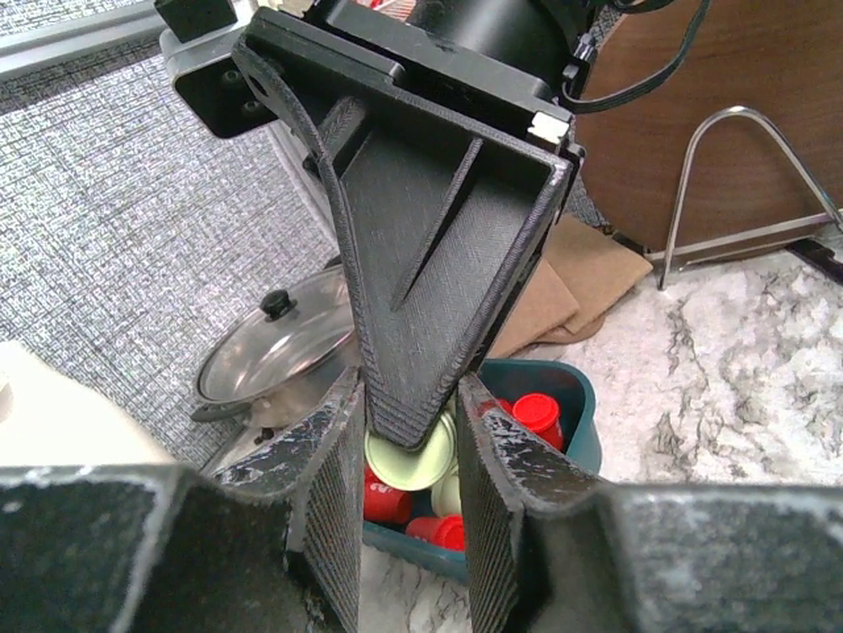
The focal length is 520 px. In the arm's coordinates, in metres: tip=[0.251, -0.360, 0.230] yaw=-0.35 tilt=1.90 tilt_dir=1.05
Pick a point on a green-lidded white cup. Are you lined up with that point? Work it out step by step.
Green-lidded white cup: at (402, 468)
Going straight down, the gripper lands at: (399, 380)
Error right in the image ~ -0.002 m
Error up in the image ~ -0.025 m
Image right, in the arm's axes = (cos(yaw), sin(yaw)) = (cos(-0.35), sin(-0.35)) = (0.939, -0.343)
Image up, in the arm's axes = (-sin(yaw), cos(yaw)) = (0.343, 0.939)
Move = error right * image right + error up * image up = -0.002 * (0.939, -0.343) + (-0.025) * (0.343, 0.939) = (-0.010, -0.023) m
Goal = tip + move = (0.251, -0.360) + (-0.010, -0.023) = (0.241, -0.383) m
Distance to move = sqrt((-0.010)**2 + (-0.023)**2) = 0.025 m
Lined up (within 0.02 m)? 0.025 >= 0.02, so no
